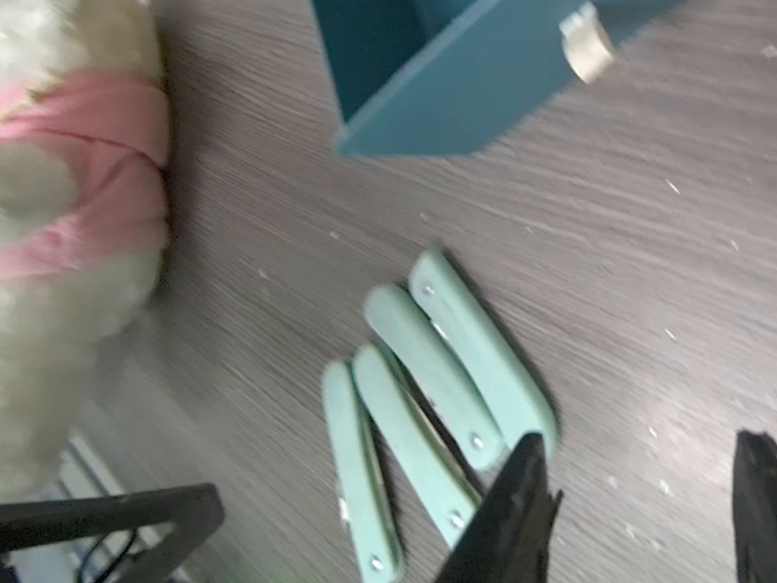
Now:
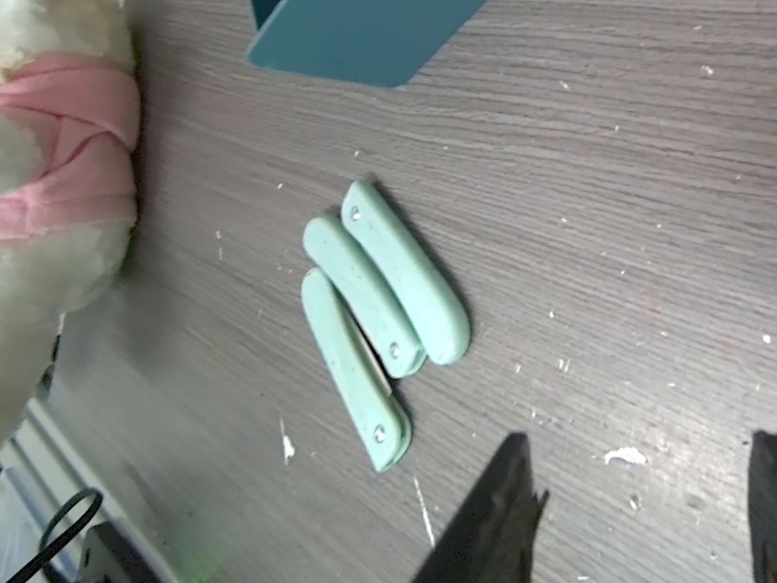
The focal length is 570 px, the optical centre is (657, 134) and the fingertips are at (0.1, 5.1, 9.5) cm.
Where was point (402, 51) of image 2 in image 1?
[489, 129]
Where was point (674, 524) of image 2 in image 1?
out of view
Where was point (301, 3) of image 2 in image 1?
[400, 106]
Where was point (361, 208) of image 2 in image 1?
[433, 282]
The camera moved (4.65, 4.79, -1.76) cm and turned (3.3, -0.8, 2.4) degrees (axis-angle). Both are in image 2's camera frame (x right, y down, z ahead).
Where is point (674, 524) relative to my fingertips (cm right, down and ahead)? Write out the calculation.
Same point in image 1: out of view, so can't triangulate
Depth ≈ 18.5 cm
Right of the camera ≈ 0.6 cm
Down from the camera ≈ 11.8 cm
From the fingertips = (right, down, depth) − fingertips = (0.6, 11.8, 18.5) − (0.1, 5.1, 9.5) = (0.5, 6.7, 9.0) cm
Between the fingers? no
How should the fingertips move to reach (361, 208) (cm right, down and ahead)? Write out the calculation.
Same point in image 1: (433, 282)
Lens distortion: small
Without the rotation = (433, 282) rotated by (-3.3, 0.8, -2.4) degrees = (446, 326)
Disparity in y = 326 − 208 = 118 px
Pixels from centre = 326 − 134 = 192 px
Depth = (focal length × move down − pixels from centre × move ahead) ÷ disparity = (570 × 4.79 − 192 × (-1.76)) ÷ 118 = (2730.3 − (-337.92)) ÷ 118 = 3068.22 ÷ 118 = 26.0 cm
Right of the camera ≈ -13.5 cm
Down from the camera ≈ 3.1 cm
From the fingertips = (right, down, depth) − fingertips = (-13.5, 3.1, 26.0) − (0.1, 5.1, 9.5) = (-13.6, -2.0, 16.5) cm
Between the fingers? no
